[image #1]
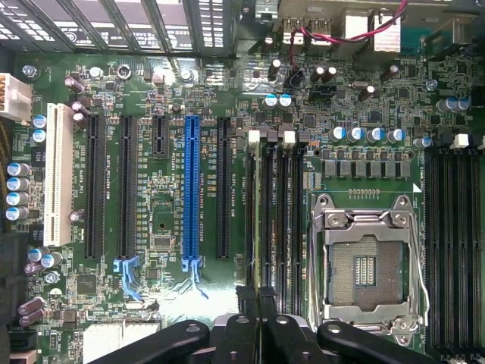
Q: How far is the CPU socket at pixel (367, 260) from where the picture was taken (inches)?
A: 7.9 inches from the camera.
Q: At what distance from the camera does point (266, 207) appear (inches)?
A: 7.9 inches or so.
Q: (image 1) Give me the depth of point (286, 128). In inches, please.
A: I'd say 8.0 inches.
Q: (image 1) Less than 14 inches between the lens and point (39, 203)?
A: Yes
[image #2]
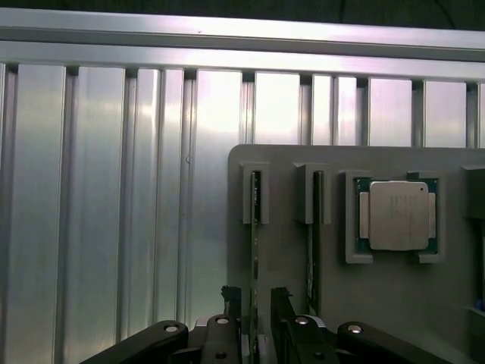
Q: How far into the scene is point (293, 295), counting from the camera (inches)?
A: 7.6 inches.
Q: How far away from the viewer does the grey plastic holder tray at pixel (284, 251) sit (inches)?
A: Estimated at 7.6 inches.
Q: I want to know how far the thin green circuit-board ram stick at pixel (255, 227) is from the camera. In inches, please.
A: About 7.1 inches from the camera.
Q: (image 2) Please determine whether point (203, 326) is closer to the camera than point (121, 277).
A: Yes
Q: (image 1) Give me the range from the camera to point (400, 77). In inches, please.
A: 8.3 inches or so.
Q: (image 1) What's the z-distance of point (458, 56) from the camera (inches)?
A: Roughly 8.5 inches.
